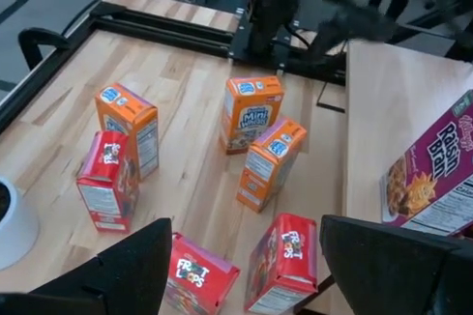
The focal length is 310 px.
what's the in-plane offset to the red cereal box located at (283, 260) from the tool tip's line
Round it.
5 centimetres right, 12 centimetres down
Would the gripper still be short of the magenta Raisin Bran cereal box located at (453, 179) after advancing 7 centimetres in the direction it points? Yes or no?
Yes
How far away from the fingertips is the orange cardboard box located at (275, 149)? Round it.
28 centimetres
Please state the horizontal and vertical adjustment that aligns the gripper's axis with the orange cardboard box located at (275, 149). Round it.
6 centimetres right, 4 centimetres down
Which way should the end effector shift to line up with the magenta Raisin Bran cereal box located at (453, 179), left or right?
Right
